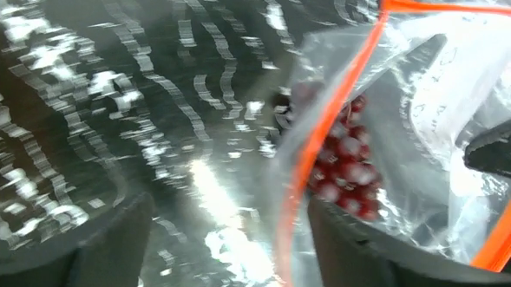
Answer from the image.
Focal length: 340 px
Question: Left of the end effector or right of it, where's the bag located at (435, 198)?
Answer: Right

